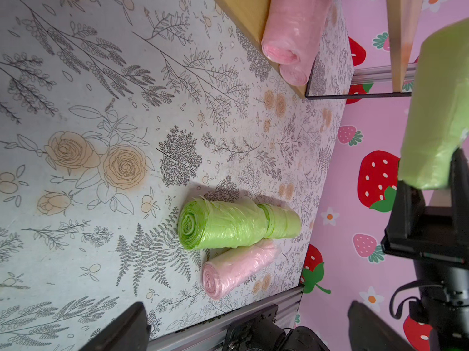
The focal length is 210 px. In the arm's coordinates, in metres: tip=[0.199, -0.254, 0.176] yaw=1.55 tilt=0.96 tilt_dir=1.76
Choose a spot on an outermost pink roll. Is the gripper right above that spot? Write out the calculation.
Outermost pink roll: pixel (241, 262)
Going straight down, the gripper lands at: (101, 217)
Error right in the picture ≈ 0.148 m
Error up in the picture ≈ -0.112 m
Picture right, in the arm's axes = (cos(yaw), sin(yaw)) = (cos(1.55), sin(1.55)) = (0.021, 1.000)
Picture up, in the arm's axes = (-sin(yaw), cos(yaw)) = (-1.000, 0.021)
Move = error right × picture right + error up × picture up = 0.148 × (0.021, 1.000) + (-0.112) × (-1.000, 0.021) = (0.115, 0.146) m
New position = tip + move = (0.199, -0.254) + (0.115, 0.146) = (0.314, -0.108) m
Length of the move = √(0.115² + 0.146²) = 0.186 m
Lined up (within 0.02 m)? 0.186 ≥ 0.02, so no
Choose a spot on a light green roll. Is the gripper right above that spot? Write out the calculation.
Light green roll: pixel (214, 224)
Going straight down, the gripper lands at: (101, 217)
Error right in the picture ≈ 0.091 m
Error up in the picture ≈ -0.029 m
Picture right, in the arm's axes = (cos(yaw), sin(yaw)) = (cos(1.55), sin(1.55)) = (0.021, 1.000)
Picture up, in the arm's axes = (-sin(yaw), cos(yaw)) = (-1.000, 0.021)
Move = error right × picture right + error up × picture up = 0.091 × (0.021, 1.000) + (-0.029) × (-1.000, 0.021) = (0.031, 0.090) m
New position = tip + move = (0.199, -0.254) + (0.031, 0.090) = (0.230, -0.164) m
Length of the move = √(0.031² + 0.090²) = 0.095 m
Lined up (within 0.02 m)? 0.095 ≥ 0.02, so no
